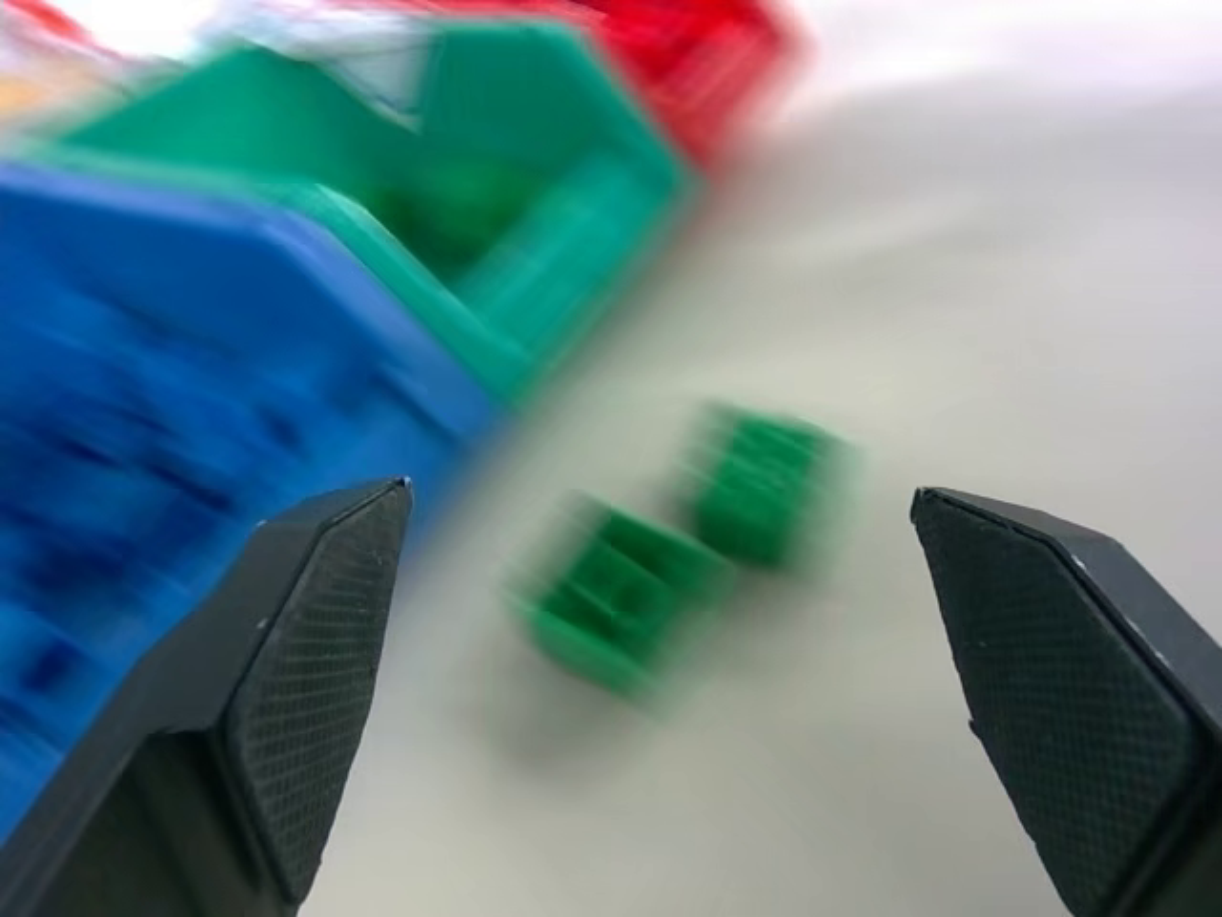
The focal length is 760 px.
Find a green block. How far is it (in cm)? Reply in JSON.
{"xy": [608, 616], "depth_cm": 16.3}
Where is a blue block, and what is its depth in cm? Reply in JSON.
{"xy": [210, 367], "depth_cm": 21.7}
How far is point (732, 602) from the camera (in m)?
0.175
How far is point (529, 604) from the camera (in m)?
0.165
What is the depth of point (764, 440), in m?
0.182
